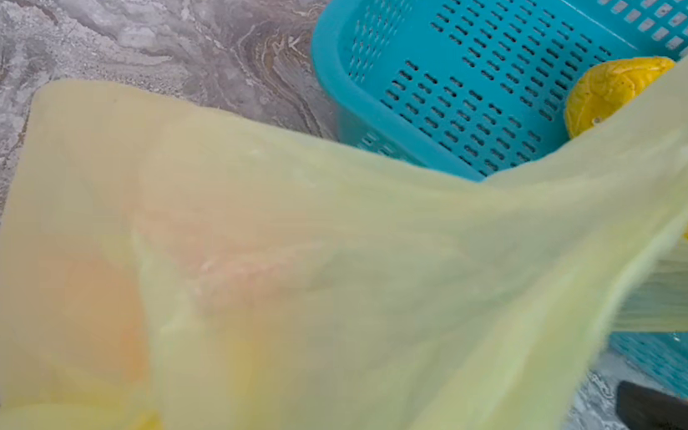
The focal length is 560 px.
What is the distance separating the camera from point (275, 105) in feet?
1.196

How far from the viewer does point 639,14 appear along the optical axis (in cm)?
43.8

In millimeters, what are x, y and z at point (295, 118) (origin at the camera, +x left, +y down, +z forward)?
(34, -59, 366)

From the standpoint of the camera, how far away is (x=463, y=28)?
16.49 inches

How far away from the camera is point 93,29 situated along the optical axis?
0.340 metres

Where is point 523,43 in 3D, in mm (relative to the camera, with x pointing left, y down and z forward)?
(-121, -115, 429)

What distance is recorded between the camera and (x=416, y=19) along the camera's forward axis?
1.341ft

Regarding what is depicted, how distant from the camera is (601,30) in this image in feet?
1.478

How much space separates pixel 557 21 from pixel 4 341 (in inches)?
16.50

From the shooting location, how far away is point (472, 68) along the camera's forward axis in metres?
0.412

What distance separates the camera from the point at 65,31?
13.14 inches

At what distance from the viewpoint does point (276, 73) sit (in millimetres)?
371

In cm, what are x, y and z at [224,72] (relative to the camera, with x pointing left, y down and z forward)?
(8.1, -8.9, 36.0)
